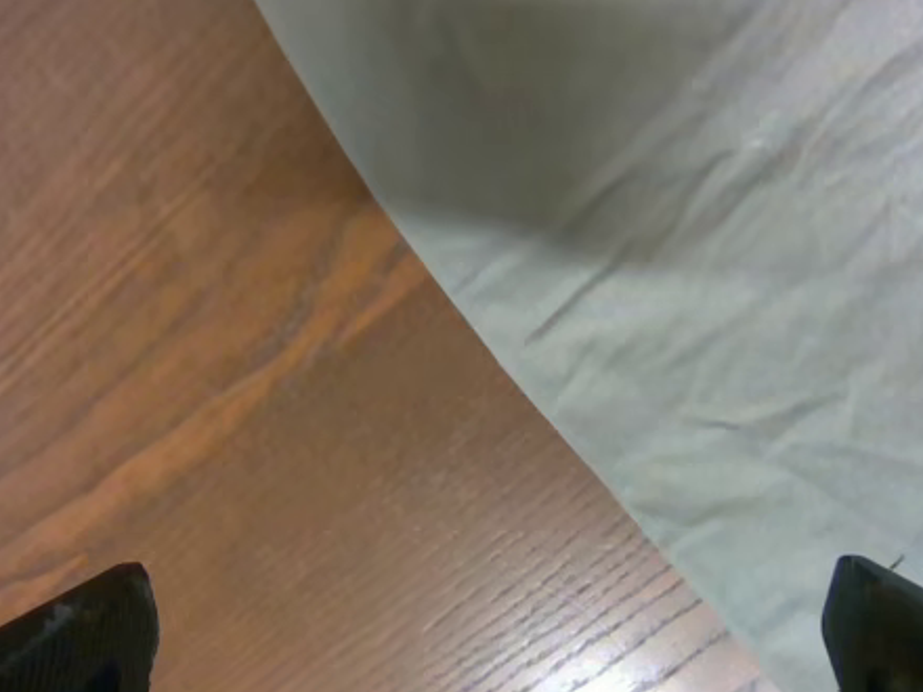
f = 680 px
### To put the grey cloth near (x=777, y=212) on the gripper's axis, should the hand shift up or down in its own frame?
Move the gripper up.

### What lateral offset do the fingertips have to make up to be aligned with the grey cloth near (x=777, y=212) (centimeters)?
About 8.9 cm to the right.

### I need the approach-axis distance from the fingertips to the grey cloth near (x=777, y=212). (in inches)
Approx. 5.5 in.

